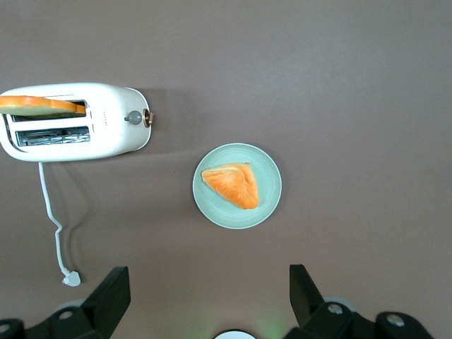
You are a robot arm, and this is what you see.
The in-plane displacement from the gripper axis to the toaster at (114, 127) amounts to 18 cm to the left and 9 cm up.
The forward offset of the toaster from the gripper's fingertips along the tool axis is 31 cm.
